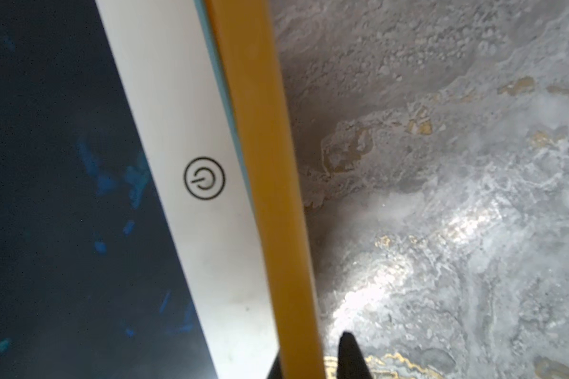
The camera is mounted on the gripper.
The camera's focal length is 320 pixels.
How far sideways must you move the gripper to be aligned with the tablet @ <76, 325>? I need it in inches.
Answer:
left 3.7 inches
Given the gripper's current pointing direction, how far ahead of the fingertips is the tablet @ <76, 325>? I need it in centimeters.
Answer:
approximately 2.0 centimeters
